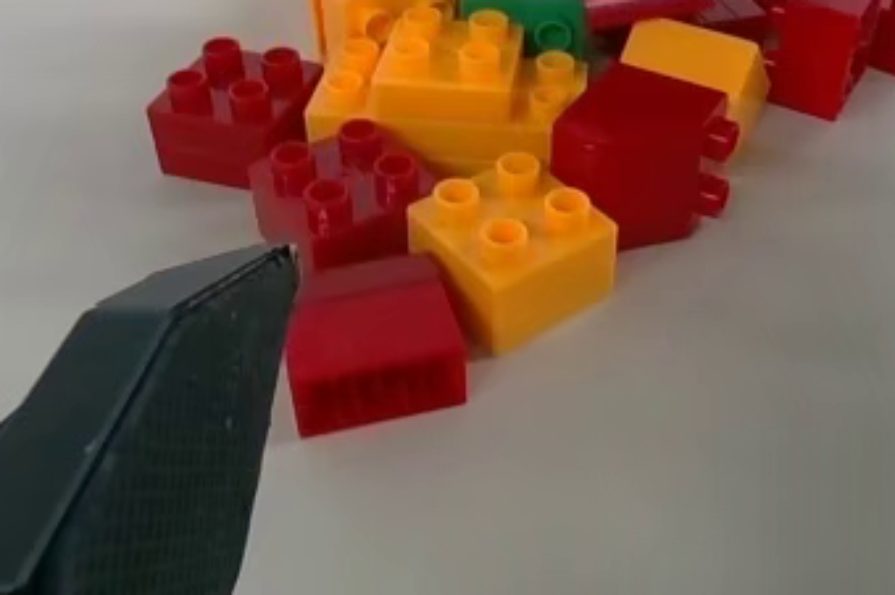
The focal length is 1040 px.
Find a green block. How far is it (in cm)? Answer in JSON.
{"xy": [543, 1], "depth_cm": 24.8}
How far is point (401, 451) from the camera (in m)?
0.185
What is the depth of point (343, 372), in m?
0.182
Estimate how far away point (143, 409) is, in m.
0.067
